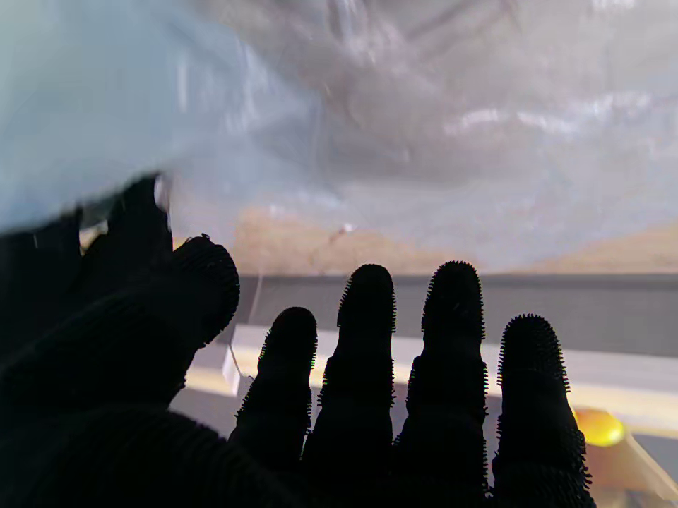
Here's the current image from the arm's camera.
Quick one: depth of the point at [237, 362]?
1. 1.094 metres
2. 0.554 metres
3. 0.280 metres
2. 0.554 metres
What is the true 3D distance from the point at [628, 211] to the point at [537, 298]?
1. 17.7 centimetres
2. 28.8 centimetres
1. 17.7 centimetres
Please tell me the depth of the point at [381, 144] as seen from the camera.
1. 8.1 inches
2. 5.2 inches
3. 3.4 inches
1. 8.1 inches
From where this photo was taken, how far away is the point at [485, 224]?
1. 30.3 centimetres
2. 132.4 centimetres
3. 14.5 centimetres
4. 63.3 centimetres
1. 30.3 centimetres
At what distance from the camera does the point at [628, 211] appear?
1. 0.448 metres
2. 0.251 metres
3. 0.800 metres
2. 0.251 metres
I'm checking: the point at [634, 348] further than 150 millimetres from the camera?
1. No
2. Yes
2. Yes
